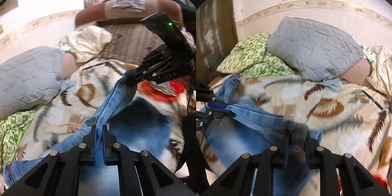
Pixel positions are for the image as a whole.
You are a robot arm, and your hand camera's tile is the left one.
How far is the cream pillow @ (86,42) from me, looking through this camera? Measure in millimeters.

630

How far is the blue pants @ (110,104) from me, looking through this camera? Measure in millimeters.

163

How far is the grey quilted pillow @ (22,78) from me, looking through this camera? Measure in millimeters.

353

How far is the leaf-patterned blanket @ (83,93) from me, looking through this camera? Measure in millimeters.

427

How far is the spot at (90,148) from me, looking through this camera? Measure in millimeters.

76

